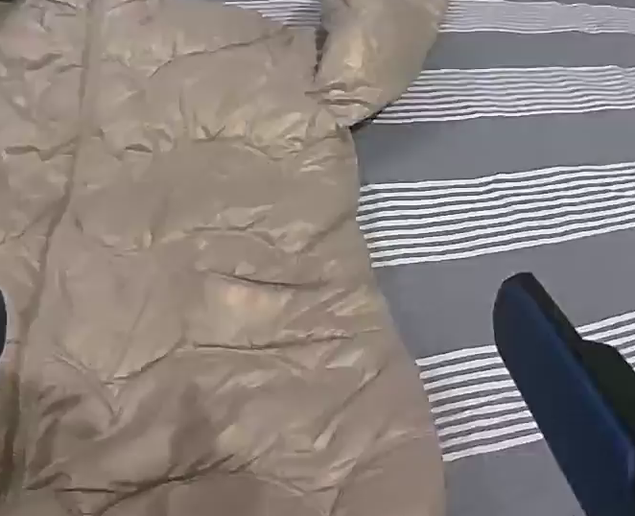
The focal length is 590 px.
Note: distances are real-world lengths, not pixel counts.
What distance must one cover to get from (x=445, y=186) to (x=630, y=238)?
197mm

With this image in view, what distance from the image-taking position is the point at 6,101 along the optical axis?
0.50 m

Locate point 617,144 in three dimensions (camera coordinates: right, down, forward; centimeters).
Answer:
(34.5, -11.0, 61.0)

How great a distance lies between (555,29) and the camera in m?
0.76

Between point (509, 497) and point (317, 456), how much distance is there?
0.495 feet

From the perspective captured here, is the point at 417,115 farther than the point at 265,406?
Yes

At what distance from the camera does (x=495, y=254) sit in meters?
0.50

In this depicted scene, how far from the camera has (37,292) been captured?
380 mm

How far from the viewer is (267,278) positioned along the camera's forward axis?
419mm

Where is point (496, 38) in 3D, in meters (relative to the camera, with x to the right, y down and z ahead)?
(0.243, -0.277, 0.722)

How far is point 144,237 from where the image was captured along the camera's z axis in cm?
42.2

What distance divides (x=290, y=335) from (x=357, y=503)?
12.7cm

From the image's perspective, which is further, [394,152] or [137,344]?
[394,152]

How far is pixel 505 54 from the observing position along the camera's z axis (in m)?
0.70

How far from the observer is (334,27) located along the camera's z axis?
20.84 inches

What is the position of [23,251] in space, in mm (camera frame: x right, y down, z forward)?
(-213, 3, 399)

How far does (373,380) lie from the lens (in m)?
0.36

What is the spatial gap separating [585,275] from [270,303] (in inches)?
11.28

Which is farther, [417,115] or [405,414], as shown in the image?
[417,115]

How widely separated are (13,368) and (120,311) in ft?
0.27

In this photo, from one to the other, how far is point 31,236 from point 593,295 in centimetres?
46.1
